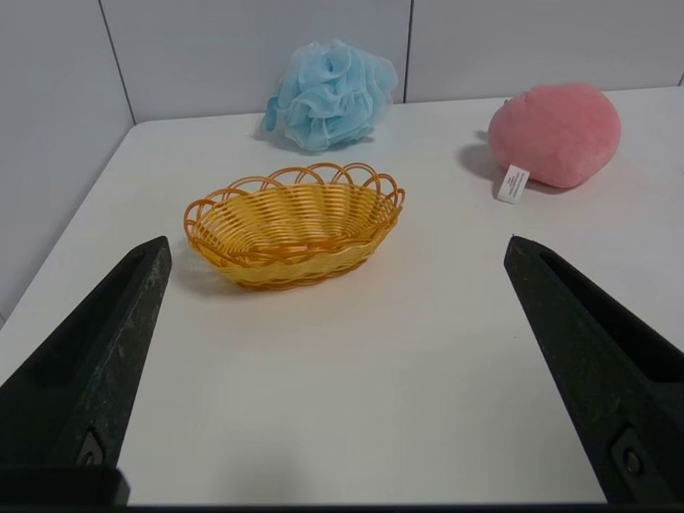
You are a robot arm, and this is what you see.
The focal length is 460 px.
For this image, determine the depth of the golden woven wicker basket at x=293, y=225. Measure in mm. 420
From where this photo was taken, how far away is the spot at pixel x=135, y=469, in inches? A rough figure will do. 10
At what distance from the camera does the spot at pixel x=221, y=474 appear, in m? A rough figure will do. 0.25
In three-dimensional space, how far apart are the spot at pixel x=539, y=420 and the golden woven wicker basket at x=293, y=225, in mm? 246
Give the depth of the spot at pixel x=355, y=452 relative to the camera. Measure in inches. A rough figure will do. 11
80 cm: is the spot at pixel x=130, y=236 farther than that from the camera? No
